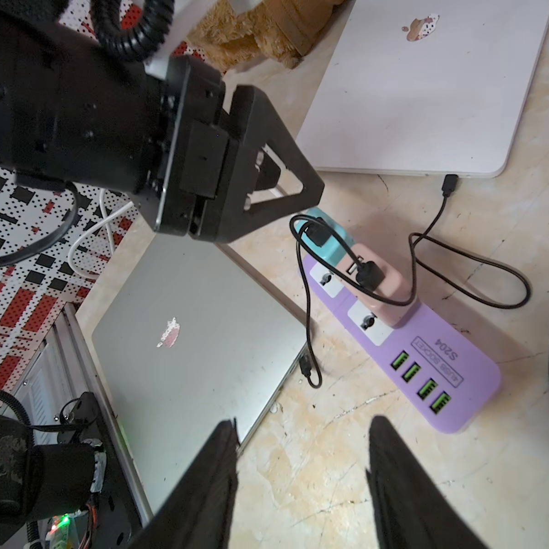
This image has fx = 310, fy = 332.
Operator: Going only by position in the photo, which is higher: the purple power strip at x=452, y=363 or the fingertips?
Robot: the purple power strip at x=452, y=363
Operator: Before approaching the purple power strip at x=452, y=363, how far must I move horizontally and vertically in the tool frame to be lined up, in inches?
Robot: 3.5 in to the right, 1.5 in down
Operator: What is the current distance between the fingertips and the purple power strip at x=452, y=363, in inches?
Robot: approximately 4.9 in
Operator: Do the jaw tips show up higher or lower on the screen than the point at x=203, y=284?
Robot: lower
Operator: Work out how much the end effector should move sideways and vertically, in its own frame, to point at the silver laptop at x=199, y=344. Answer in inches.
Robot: 4.2 in to the left, 4.8 in down
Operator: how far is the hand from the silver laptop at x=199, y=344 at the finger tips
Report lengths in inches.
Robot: approximately 10.0 in
